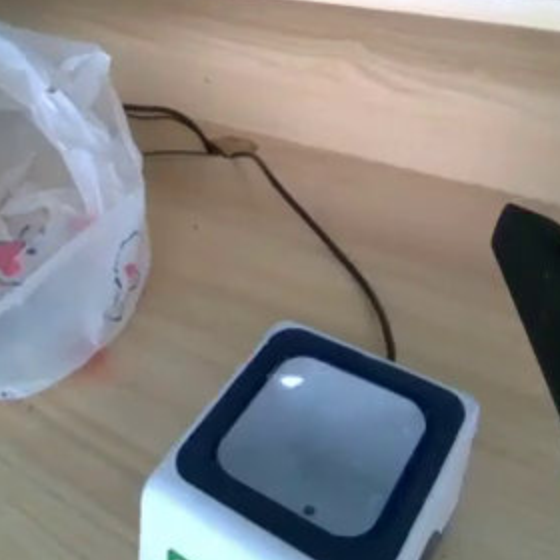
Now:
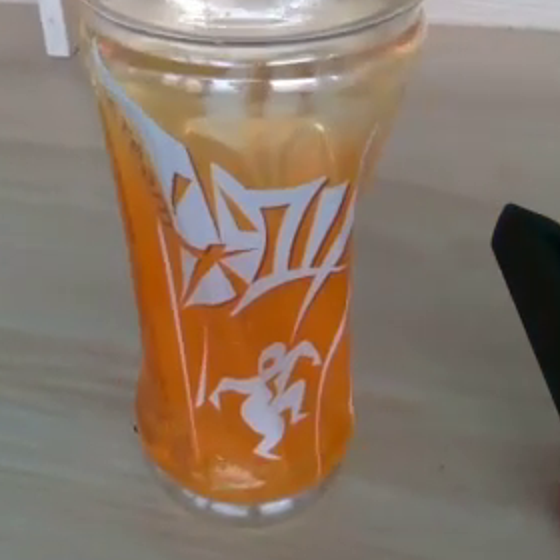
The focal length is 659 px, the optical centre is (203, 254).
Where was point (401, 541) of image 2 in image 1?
out of view
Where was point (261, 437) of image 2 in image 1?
out of view
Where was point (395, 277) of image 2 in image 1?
out of view
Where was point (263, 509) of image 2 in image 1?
out of view
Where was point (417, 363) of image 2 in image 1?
out of view
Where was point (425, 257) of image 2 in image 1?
out of view
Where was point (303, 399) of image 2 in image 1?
out of view
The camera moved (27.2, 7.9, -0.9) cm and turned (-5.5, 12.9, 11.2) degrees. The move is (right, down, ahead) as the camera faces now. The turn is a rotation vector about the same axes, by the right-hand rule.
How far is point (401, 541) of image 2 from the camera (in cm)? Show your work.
Match in image 1: out of view, so can't triangulate
Depth ≈ 19.9 cm
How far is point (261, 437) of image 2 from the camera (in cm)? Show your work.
Match in image 1: out of view, so can't triangulate
Depth ≈ 17.5 cm
